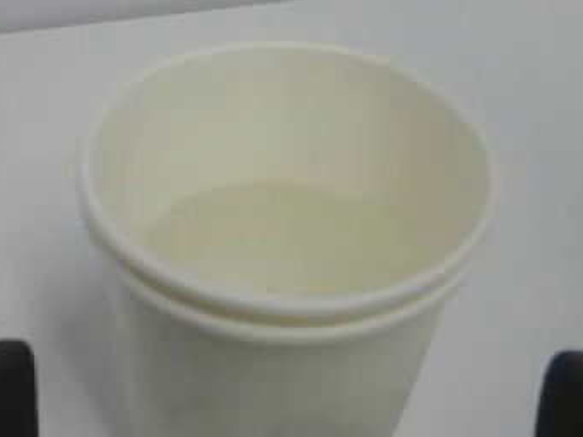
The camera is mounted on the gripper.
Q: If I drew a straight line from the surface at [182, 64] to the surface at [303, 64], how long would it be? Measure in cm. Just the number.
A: 3
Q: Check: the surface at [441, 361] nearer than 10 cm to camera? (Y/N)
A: N
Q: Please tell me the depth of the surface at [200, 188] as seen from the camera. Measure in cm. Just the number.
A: 18
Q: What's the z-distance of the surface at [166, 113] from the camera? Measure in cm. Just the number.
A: 16
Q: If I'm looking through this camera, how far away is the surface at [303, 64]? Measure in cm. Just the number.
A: 17
